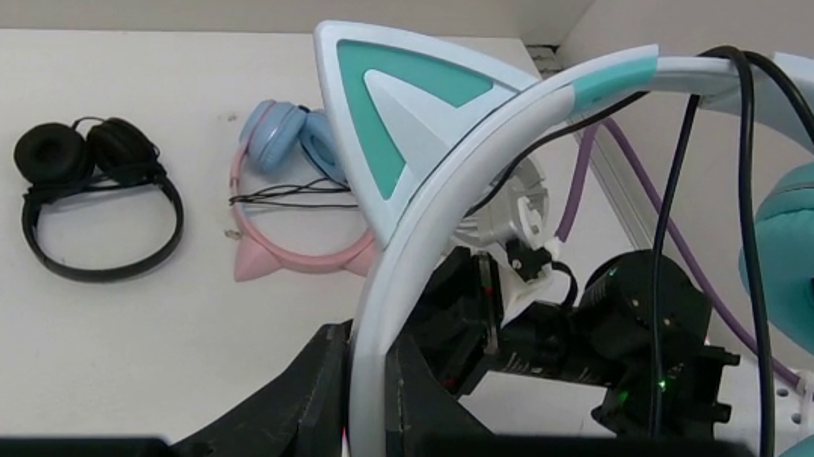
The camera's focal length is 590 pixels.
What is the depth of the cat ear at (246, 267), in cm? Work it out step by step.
Actual size: about 4.6 cm
Opposite edges: (236, 280), (265, 247)
Size in the image = sqrt((265 - 236)^2 + (280 - 247)^2) = 44 px
Depth = focal length * actual size / size in the image = 590 * 4.6 / 44 = 61.7 cm
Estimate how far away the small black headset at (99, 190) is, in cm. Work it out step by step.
Actual size: about 15.7 cm
Opposite edges: (92, 128), (110, 280)
Size in the image = sqrt((110 - 92)^2 + (280 - 128)^2) = 153 px
Depth = focal length * actual size / size in the image = 590 * 15.7 / 153 = 60.5 cm
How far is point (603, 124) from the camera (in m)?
0.982
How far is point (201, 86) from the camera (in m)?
0.731
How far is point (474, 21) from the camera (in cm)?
92.8
